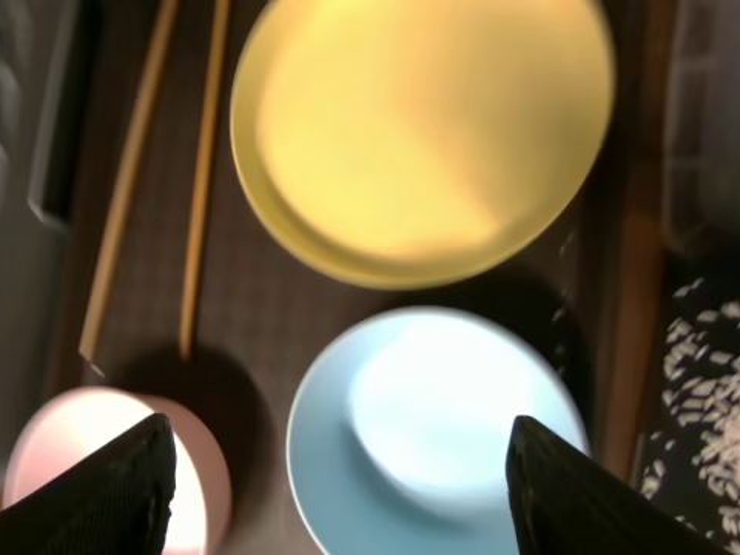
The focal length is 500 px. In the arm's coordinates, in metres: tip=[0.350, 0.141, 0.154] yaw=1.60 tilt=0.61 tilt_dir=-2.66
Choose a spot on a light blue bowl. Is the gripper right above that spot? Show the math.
Light blue bowl: at (361, 517)
Where the gripper would land: (429, 382)
Offset right in the picture ≈ -0.030 m
Offset up in the picture ≈ -0.060 m
Picture right, in the arm's axes = (cos(yaw), sin(yaw)) = (cos(1.60), sin(1.60)) = (-0.029, 1.000)
Picture up, in the arm's axes = (-sin(yaw), cos(yaw)) = (-1.000, -0.029)
Move = offset right × picture right + offset up × picture up = -0.030 × (-0.029, 1.000) + (-0.060) × (-1.000, -0.029) = (0.061, -0.028) m
New position = tip + move = (0.350, 0.141) + (0.061, -0.028) = (0.411, 0.113) m
Length of the move = √(0.061² + (-0.028)²) = 0.067 m
Lined up (within 0.02 m)? 0.067 ≥ 0.02, so no
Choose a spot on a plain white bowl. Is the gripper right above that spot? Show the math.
Plain white bowl: at (90, 413)
Where the gripper would land: (429, 382)
Offset right in the picture ≈ -0.174 m
Offset up in the picture ≈ -0.020 m
Picture right, in the arm's axes = (cos(yaw), sin(yaw)) = (cos(1.60), sin(1.60)) = (-0.029, 1.000)
Picture up, in the arm's axes = (-sin(yaw), cos(yaw)) = (-1.000, -0.029)
Move = offset right × picture right + offset up × picture up = -0.174 × (-0.029, 1.000) + (-0.020) × (-1.000, -0.029) = (0.025, -0.173) m
New position = tip + move = (0.350, 0.141) + (0.025, -0.173) = (0.375, -0.032) m
Length of the move = √(0.025² + (-0.173)²) = 0.175 m
Lined up (within 0.02 m)? 0.175 ≥ 0.02, so no
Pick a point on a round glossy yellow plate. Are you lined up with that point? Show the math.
Round glossy yellow plate: at (420, 110)
Where the gripper would land: (429, 382)
Offset right in the picture ≈ -0.002 m
Offset up in the picture ≈ 0.138 m
Picture right, in the arm's axes = (cos(yaw), sin(yaw)) = (cos(1.60), sin(1.60)) = (-0.029, 1.000)
Picture up, in the arm's axes = (-sin(yaw), cos(yaw)) = (-1.000, -0.029)
Move = offset right × picture right + offset up × picture up = -0.002 × (-0.029, 1.000) + 0.138 × (-1.000, -0.029) = (-0.138, -0.006) m
New position = tip + move = (0.350, 0.141) + (-0.138, -0.006) = (0.212, 0.135) m
Length of the move = √((-0.138)² + (-0.006)²) = 0.138 m
Lined up (within 0.02 m)? 0.138 ≥ 0.02, so no
